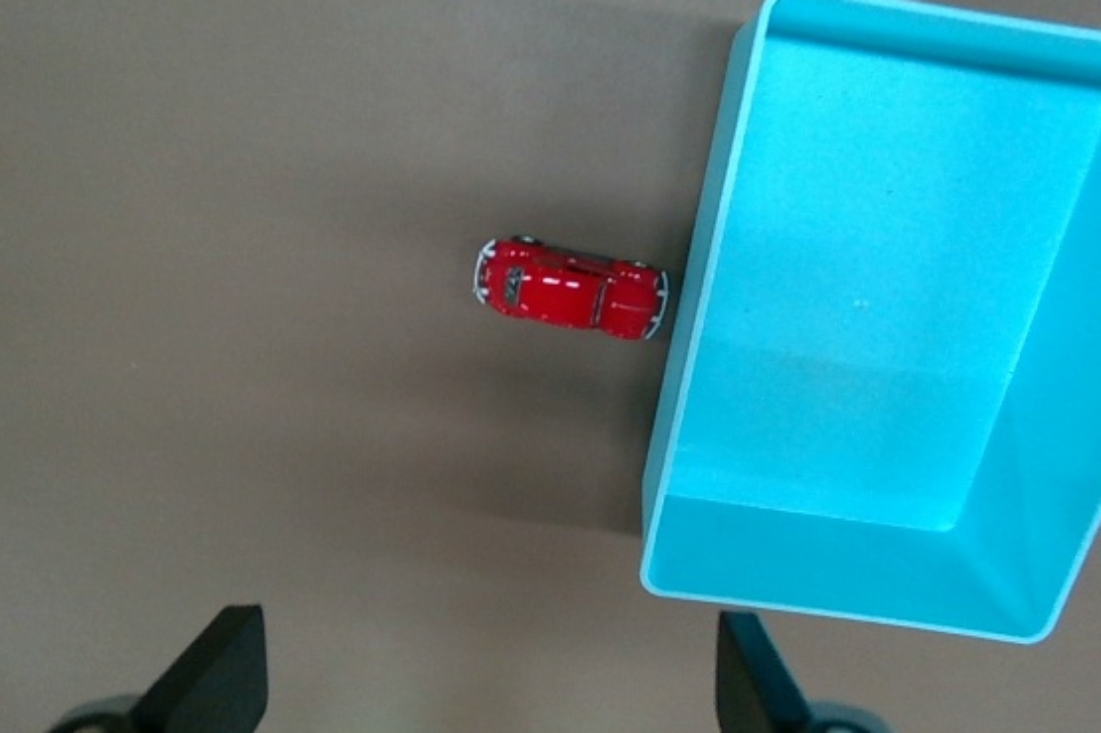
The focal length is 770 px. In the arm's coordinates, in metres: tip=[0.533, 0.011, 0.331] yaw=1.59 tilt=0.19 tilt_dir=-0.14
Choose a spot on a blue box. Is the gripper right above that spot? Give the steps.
Blue box: pixel (923, 356)
Spot straight below the gripper: (539, 302)
Gap right in the image ≈ 0.242 m
Gap up in the image ≈ -0.047 m
Image right, in the arm's axes = (cos(yaw), sin(yaw)) = (cos(1.59), sin(1.59)) = (-0.019, 1.000)
Image up, in the arm's axes = (-sin(yaw), cos(yaw)) = (-1.000, -0.019)
Move = gap right × image right + gap up × image up = 0.242 × (-0.019, 1.000) + (-0.047) × (-1.000, -0.019) = (0.042, 0.243) m
Target = tip + move = (0.533, 0.011) + (0.042, 0.243) = (0.575, 0.254) m
Distance to move = √(0.042² + 0.243²) = 0.247 m
Lined up (within 0.02 m)? 0.247 ≥ 0.02, so no
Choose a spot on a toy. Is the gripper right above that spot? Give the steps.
Toy: pixel (533, 279)
Spot straight below the gripper: (539, 302)
Gap right in the image ≈ -0.003 m
Gap up in the image ≈ 0.013 m
Image right, in the arm's axes = (cos(yaw), sin(yaw)) = (cos(1.59), sin(1.59)) = (-0.019, 1.000)
Image up, in the arm's axes = (-sin(yaw), cos(yaw)) = (-1.000, -0.019)
Move = gap right × image right + gap up × image up = -0.003 × (-0.019, 1.000) + 0.013 × (-1.000, -0.019) = (-0.013, -0.003) m
Target = tip + move = (0.533, 0.011) + (-0.013, -0.003) = (0.520, 0.008) m
Distance to move = √((-0.013)² + (-0.003)²) = 0.013 m
Lined up (within 0.02 m)? 0.013 < 0.02, so yes
